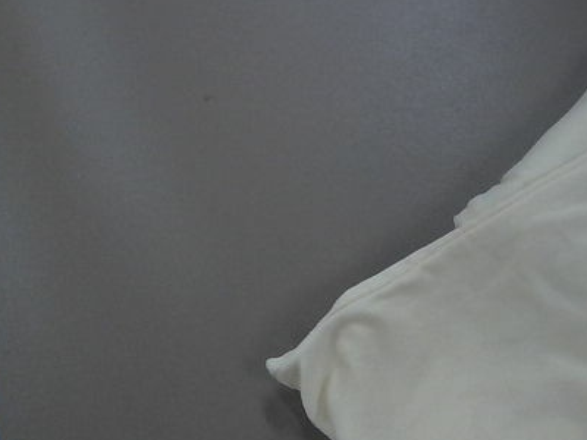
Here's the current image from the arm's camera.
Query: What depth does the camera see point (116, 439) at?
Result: 24.5 centimeters
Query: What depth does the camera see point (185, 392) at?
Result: 24.9 centimeters
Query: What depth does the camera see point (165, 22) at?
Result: 32.8 centimeters
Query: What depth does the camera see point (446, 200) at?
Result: 27.0 centimeters
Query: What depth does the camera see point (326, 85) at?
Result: 30.1 centimeters
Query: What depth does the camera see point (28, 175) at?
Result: 29.9 centimeters
